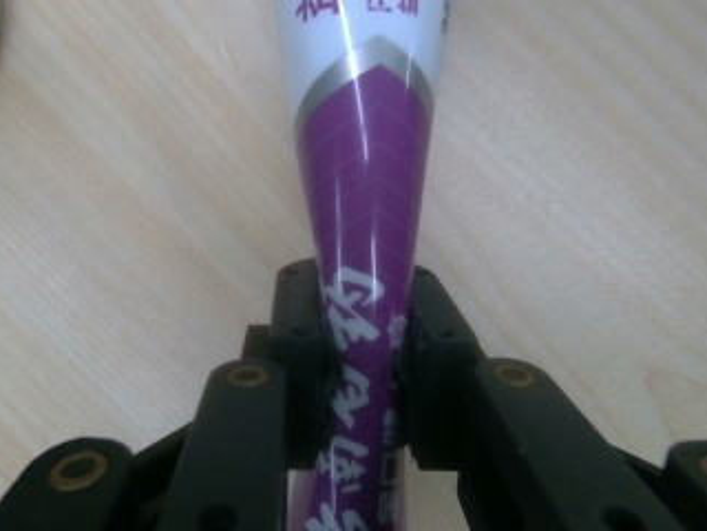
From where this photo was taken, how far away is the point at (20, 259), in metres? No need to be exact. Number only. 0.14
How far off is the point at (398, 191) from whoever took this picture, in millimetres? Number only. 78
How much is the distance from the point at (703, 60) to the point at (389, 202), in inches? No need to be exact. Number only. 4
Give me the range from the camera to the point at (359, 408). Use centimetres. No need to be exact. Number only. 8
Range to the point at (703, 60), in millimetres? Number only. 131
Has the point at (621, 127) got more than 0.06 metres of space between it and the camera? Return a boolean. True
